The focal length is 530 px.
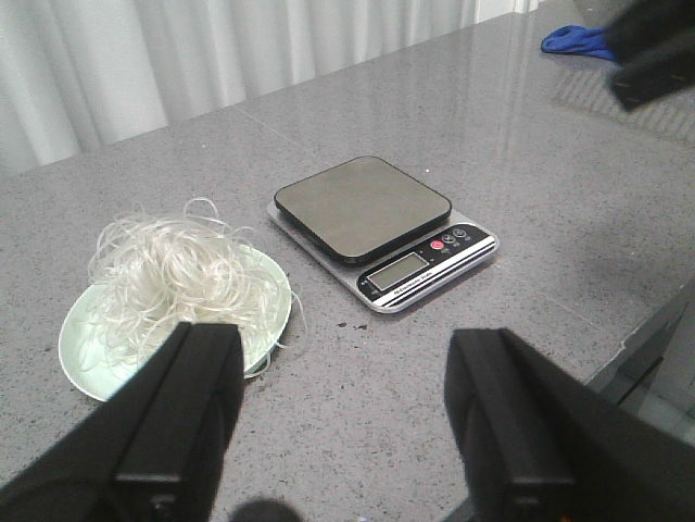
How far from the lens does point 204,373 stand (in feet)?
0.307

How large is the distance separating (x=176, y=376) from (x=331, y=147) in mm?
620

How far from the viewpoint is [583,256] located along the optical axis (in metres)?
0.498

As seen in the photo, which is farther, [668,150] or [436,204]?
[668,150]

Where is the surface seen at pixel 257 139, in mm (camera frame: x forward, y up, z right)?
(724, 132, -123)

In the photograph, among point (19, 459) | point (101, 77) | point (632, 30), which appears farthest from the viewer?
point (101, 77)

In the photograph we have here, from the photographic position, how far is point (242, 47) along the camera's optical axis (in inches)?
31.70

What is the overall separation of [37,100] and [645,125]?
768 millimetres

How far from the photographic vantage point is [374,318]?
44.7cm

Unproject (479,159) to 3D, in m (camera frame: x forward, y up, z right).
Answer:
(0.650, 0.095, 0.160)

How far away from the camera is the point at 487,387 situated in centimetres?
9.3

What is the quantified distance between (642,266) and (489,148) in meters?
0.250

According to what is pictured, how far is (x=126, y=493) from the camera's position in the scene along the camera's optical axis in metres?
0.072

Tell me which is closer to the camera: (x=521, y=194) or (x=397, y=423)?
(x=397, y=423)

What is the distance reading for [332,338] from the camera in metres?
0.430

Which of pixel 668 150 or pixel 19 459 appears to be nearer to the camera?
pixel 19 459

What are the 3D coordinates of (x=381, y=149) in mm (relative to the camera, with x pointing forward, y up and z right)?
(683, 112, 43)

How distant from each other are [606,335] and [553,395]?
38.1cm

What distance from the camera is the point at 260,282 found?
1.430 ft

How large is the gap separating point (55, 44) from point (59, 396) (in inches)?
18.51

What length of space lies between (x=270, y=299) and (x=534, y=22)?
913 millimetres

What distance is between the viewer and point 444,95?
812 millimetres

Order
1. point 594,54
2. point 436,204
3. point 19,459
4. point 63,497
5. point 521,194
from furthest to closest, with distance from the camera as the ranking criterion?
point 594,54
point 521,194
point 436,204
point 19,459
point 63,497
